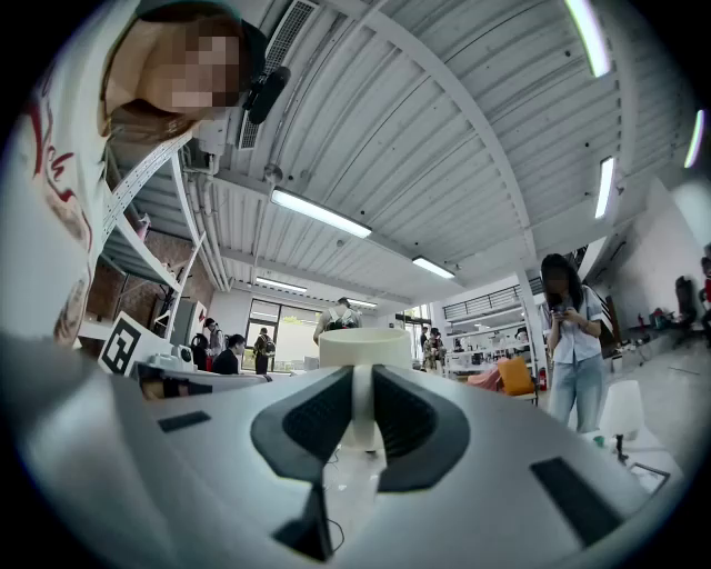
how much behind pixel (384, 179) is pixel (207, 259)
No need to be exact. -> 89 cm
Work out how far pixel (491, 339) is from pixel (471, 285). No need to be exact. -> 164 cm
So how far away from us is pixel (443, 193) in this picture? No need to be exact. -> 188 cm
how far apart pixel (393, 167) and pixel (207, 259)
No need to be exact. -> 367 cm
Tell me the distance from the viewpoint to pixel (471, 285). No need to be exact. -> 418 cm
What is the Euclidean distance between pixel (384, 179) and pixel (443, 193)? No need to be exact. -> 79 cm
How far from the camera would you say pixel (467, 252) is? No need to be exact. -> 304 cm
